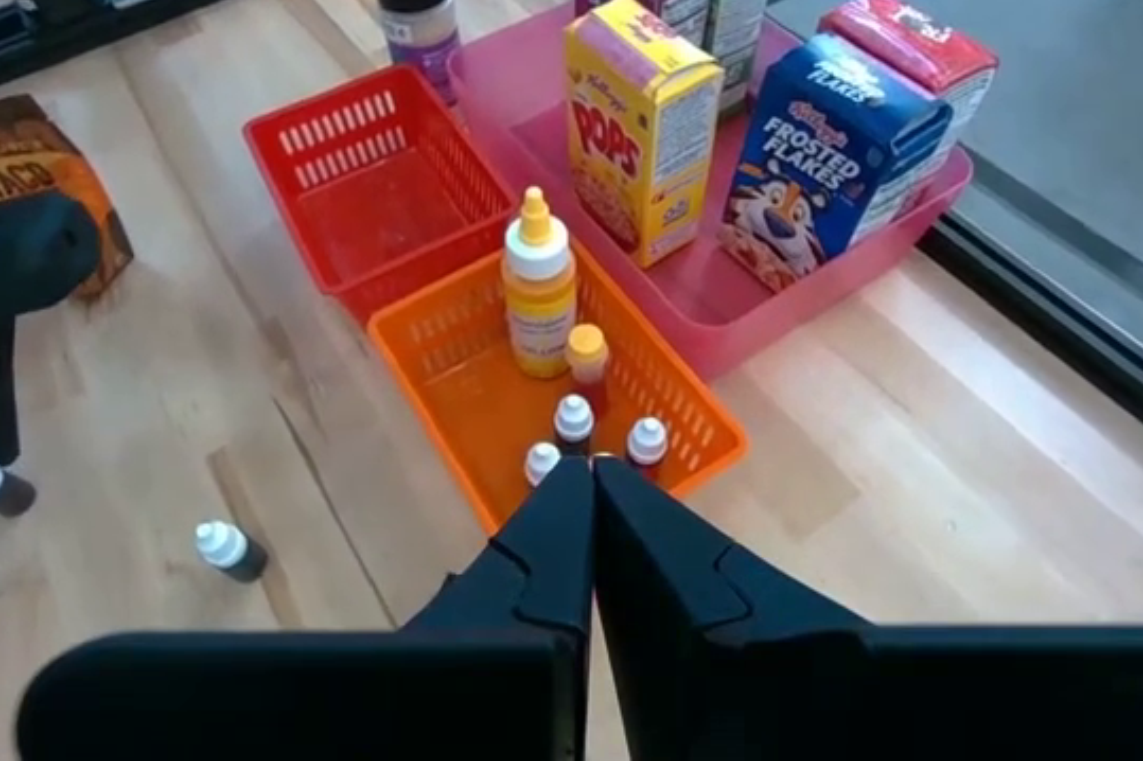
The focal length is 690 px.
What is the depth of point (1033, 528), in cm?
32.0
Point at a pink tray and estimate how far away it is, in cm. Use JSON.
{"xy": [694, 282], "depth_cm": 39.9}
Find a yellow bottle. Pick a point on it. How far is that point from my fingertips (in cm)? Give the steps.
Where the fingertips would meet: at (602, 494), depth ≈ 10.9 cm
Yellow bottle: at (537, 259), depth ≈ 29.3 cm
Ahead = object depth - fingertip depth = 29.3 - 10.9 = 18.4 cm
Right of the fingertips ≈ -1.0 cm
Down from the fingertips ≈ -6.8 cm
Total distance = √(ahead² + right² + down²) = √(18.4² + (-1.0)² + (-6.8)²) = 19.6 cm
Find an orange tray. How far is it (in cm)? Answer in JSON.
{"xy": [440, 333], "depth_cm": 35.8}
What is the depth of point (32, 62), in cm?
54.0
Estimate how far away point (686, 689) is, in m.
0.07
